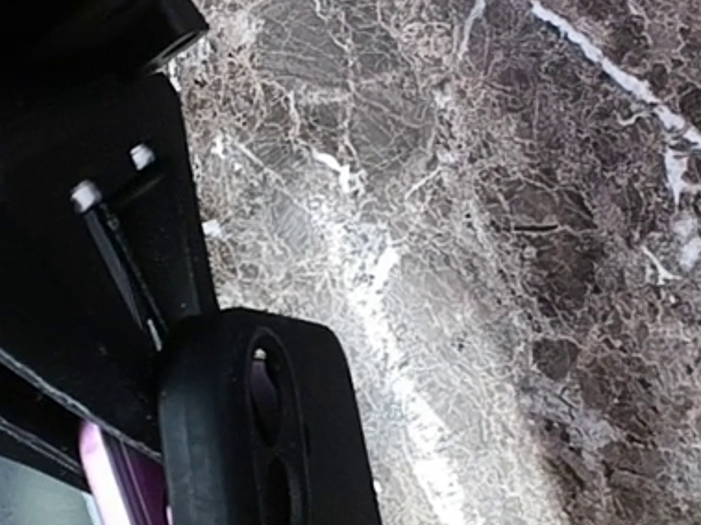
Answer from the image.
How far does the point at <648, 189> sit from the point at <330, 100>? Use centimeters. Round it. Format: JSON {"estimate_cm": 14}
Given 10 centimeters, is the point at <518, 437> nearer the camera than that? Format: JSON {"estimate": false}
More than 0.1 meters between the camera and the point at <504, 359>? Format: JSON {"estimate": true}
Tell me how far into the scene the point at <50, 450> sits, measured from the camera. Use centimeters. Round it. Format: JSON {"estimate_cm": 9}
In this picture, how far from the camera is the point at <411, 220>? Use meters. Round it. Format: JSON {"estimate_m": 0.26}
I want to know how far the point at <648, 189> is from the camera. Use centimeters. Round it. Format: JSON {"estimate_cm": 22}
